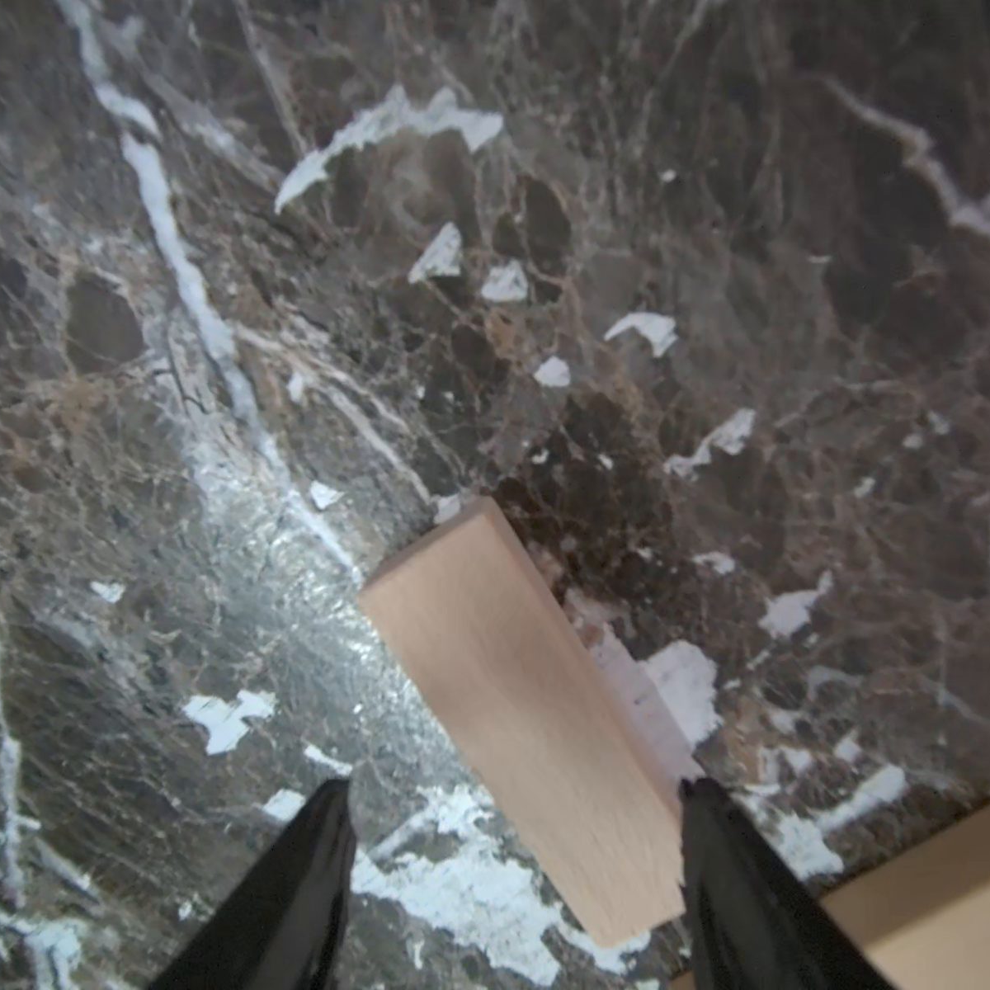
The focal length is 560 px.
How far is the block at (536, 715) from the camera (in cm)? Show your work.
True size ≈ 9.0 cm
Opposite edges: (418, 541), (673, 917)
Apparent size = √((673 - 418)² + (917 - 541)²) = 454 px
Depth = focal length × true size / apparent size = 560 × 9.0 / 454 = 11.1 cm
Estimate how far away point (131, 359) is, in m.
0.107
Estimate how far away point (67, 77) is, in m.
0.096
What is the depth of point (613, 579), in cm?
11.4
